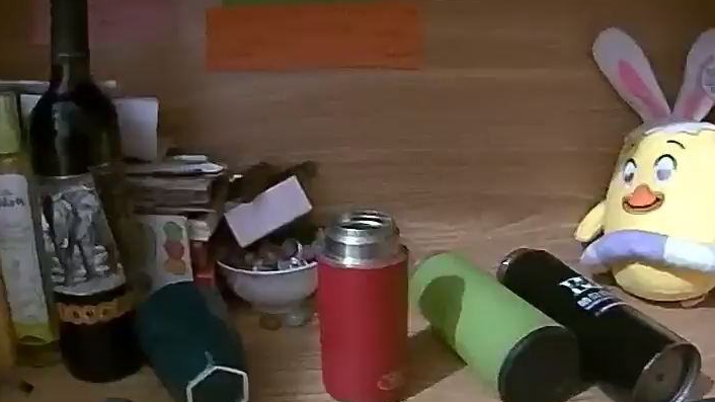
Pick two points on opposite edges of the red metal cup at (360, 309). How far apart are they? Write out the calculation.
True size ≈ 6.0 cm
Opposite edges: (316, 309), (407, 310)
Apparent size = √((407 − 316)² + (310 − 309)²) = 91 px
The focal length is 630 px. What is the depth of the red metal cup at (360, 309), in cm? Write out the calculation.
Depth = focal length × true size ÷ apparent size = 630 × 6.0 ÷ 91 = 41.5 cm
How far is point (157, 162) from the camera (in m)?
0.490
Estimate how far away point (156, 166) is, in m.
0.483
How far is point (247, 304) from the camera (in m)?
0.570
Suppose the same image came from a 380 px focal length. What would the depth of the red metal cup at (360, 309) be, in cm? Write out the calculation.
Depth = focal length × true size ÷ apparent size = 380 × 6.0 ÷ 91 = 25.1 cm
